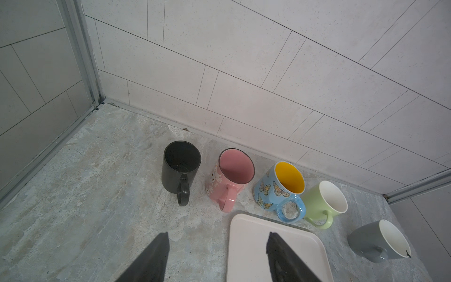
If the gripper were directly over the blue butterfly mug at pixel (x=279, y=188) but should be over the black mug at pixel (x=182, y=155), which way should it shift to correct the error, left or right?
left
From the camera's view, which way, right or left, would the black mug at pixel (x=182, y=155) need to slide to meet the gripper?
right
